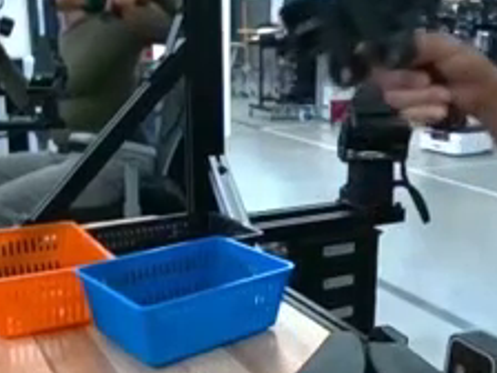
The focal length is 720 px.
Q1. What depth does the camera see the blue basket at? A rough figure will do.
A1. 56 centimeters

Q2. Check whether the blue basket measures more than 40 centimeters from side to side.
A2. no

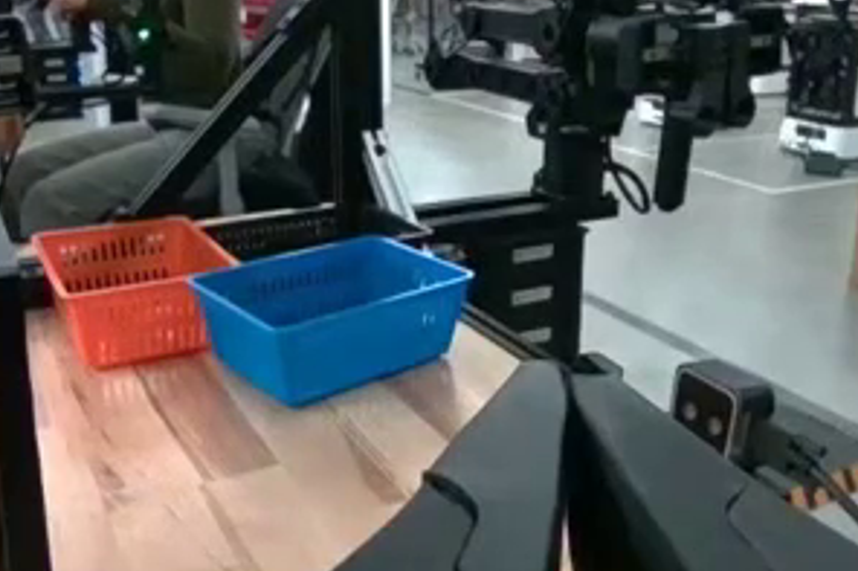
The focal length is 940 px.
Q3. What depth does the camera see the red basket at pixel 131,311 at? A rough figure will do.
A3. 61 centimeters

